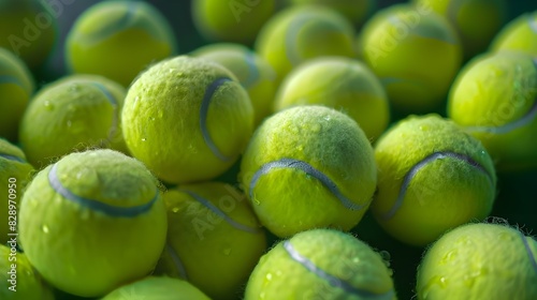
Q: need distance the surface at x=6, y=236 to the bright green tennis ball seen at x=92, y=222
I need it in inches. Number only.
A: 3.1
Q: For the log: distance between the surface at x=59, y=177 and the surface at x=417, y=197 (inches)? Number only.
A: 7.0
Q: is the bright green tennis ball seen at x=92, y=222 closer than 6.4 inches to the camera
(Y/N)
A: N.
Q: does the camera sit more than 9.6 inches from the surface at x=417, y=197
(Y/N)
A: Y.
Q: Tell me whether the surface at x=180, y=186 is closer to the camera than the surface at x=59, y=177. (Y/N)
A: N.
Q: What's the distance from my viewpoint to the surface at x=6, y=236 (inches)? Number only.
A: 16.8
